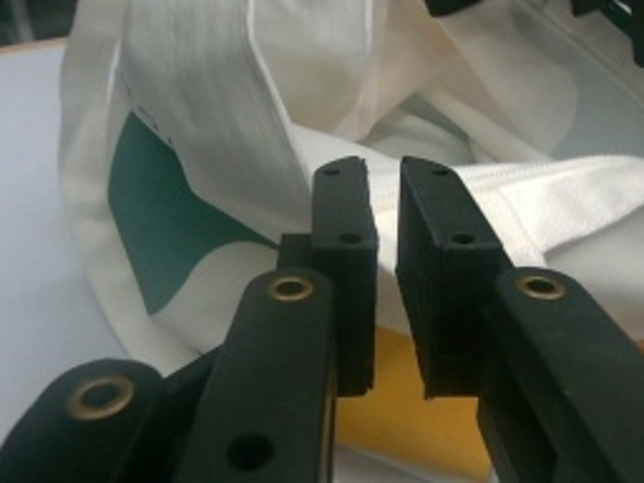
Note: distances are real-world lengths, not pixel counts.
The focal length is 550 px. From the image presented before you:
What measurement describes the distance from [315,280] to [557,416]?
0.035m

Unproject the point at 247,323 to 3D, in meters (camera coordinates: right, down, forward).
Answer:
(-0.009, 0.010, 0.071)

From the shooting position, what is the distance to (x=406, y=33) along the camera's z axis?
27.2 centimetres

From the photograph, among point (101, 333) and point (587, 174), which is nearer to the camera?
point (587, 174)

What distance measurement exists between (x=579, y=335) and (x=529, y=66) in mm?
248

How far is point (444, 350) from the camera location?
0.283 feet

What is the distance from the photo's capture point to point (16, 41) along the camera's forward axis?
5.184 feet

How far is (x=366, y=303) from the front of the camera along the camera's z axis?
8.5 cm

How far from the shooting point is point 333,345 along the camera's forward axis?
0.070 metres

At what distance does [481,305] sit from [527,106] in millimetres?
235

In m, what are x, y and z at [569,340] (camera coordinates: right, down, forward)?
(0.030, 0.012, 0.065)

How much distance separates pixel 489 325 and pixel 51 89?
1.237 feet

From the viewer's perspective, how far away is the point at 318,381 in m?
0.061

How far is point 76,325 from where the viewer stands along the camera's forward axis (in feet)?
0.805

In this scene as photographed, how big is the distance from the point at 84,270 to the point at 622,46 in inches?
11.21

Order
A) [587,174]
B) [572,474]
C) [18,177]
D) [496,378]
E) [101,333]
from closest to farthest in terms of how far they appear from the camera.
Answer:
1. [572,474]
2. [496,378]
3. [587,174]
4. [101,333]
5. [18,177]

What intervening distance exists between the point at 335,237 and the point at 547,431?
40mm

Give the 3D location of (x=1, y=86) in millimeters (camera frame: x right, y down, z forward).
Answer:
(-214, -104, 368)

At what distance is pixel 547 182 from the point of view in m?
0.158

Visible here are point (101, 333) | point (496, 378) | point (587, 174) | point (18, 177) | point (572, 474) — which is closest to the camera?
point (572, 474)

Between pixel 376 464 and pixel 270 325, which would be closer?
pixel 270 325

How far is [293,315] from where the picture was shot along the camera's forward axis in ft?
0.235
